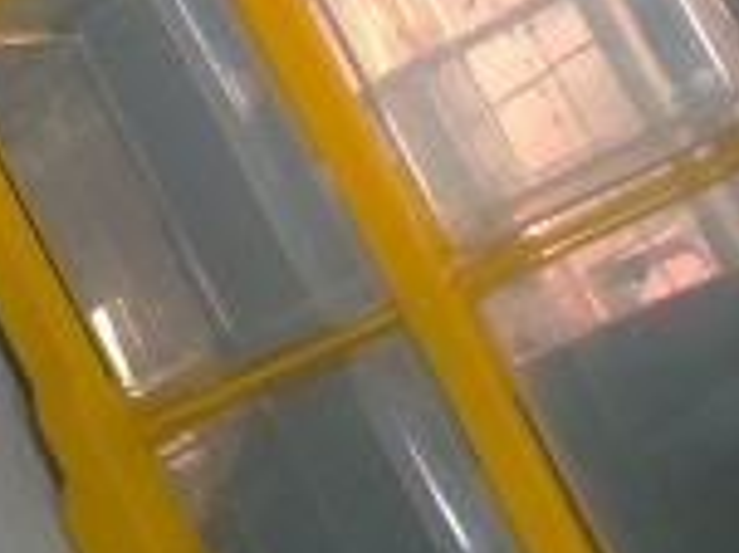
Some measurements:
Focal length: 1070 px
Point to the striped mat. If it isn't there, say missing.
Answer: missing
At what distance from the camera does the organizer at (70, 330) appear? Answer in inches. If it isn't there, say missing.
Answer: 10.8 inches
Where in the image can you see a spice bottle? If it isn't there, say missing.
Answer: missing
From the camera, how far is the spot at (653, 163)? Answer in inches.
Answer: 8.8 inches
